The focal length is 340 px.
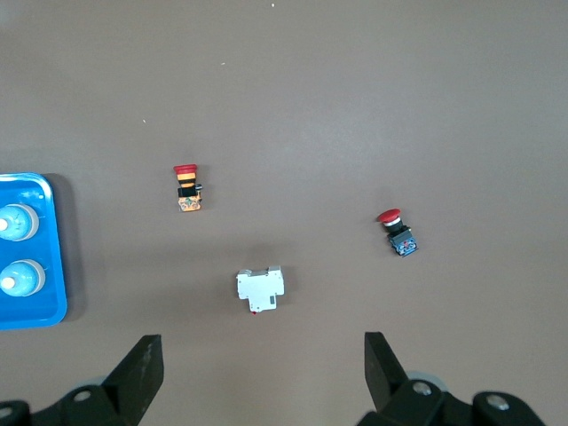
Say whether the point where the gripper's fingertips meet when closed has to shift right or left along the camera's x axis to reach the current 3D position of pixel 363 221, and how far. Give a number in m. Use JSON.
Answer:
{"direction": "right", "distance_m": 0.147}

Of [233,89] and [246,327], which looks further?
[246,327]

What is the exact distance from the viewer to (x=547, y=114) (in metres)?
0.589

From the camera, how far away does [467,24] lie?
0.575 m

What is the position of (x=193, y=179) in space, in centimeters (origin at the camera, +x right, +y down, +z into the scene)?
(-15.4, -5.8, 57.3)

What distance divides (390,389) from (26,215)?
0.658 meters

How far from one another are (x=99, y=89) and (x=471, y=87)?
63.6 cm

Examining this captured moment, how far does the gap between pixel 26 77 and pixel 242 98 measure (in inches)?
14.52

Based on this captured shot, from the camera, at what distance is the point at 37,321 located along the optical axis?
22.95 inches

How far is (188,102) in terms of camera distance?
58.4 cm

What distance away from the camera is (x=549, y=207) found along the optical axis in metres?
0.604

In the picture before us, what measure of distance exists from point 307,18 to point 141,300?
0.568m

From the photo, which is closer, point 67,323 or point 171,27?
point 171,27

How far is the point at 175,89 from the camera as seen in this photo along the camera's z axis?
58.1cm

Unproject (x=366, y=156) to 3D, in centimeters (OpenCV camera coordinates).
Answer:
(13.8, -10.0, 59.4)

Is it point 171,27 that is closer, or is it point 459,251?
point 171,27

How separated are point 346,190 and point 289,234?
0.126 metres

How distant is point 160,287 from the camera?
2.005 feet

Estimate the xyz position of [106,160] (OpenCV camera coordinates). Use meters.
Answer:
(-0.312, -0.094, 0.591)

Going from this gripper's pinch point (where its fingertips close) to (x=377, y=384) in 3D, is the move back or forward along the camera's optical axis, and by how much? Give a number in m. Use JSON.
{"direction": "back", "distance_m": 0.037}

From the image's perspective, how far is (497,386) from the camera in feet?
2.079

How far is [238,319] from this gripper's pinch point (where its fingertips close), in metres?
0.478

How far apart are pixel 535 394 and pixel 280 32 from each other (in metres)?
0.801

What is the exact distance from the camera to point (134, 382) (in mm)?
121

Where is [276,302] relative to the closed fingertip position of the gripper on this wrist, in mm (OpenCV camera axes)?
(-7, 98, 452)
